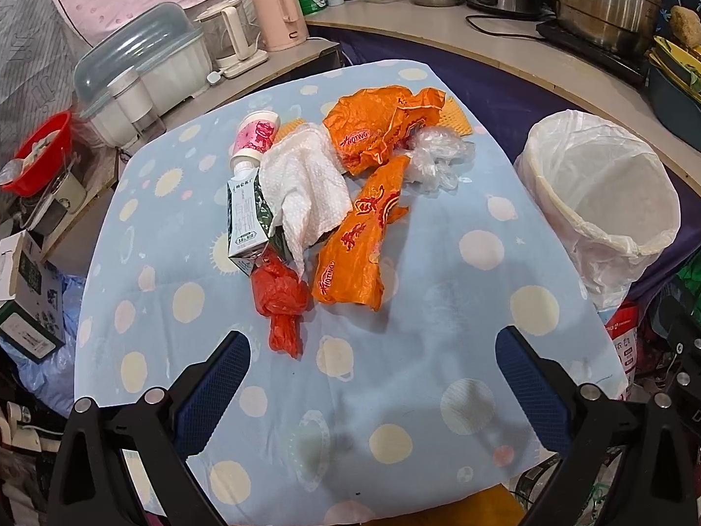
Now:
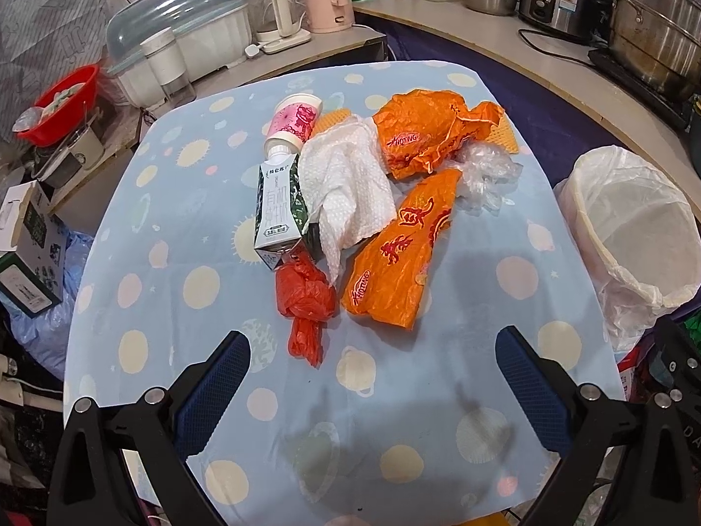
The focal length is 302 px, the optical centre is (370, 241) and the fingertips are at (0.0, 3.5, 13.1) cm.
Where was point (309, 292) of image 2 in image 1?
[279, 287]
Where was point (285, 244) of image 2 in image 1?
[255, 249]
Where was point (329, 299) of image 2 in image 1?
[298, 292]
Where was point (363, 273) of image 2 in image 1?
[328, 264]
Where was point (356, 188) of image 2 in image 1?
[311, 188]
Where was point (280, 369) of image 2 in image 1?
[265, 365]
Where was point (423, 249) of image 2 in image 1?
[373, 231]
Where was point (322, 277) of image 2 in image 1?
[291, 274]
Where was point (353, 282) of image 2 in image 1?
[320, 274]
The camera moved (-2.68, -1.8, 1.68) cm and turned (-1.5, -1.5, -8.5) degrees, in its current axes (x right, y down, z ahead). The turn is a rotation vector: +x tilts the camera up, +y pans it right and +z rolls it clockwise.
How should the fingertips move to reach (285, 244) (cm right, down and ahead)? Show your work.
Same point in image 1: (255, 249)
Lens distortion: too large to triangulate
Depth ≈ 25.8 cm
Right of the camera ≈ -7.5 cm
Down from the camera ≈ 0.3 cm
From the fingertips = (right, down, depth) - fingertips = (-7.5, 0.3, 25.8) - (0.0, 3.5, 13.1) = (-7.5, -3.2, 12.7) cm
Between the fingers? no
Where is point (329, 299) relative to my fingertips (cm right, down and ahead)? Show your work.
Same point in image 1: (298, 292)
Lens distortion: small
Corrected for the turn = (298, 292) rotated by (1.5, 1.5, 8.5) degrees = (300, 273)
Shift in x = 300 - 329 = -29 px
Pixels from centre = 300 - 370 = -70 px
Depth = (focal length · move right - pixels from centre · move ahead) / shift = (302 · (-2.68) - (-70) · 1.68) / (-29) = (-809.36 - (-117.6)) / (-29) = -691.76 / (-29) = 23.9 cm
Right of the camera = (x - centre x) · depth / focal length = (329 - 370) · 23.9 / 302 = -3.2 cm
Down from the camera = (y - centre y) · depth / focal length = (299 - 241) · 23.9 / 302 = 4.6 cm
From the fingertips = (right, down, depth) - fingertips = (-3.2, 4.6, 23.9) - (0.0, 3.5, 13.1) = (-3.2, 1.1, 10.8) cm
Between the fingers? no
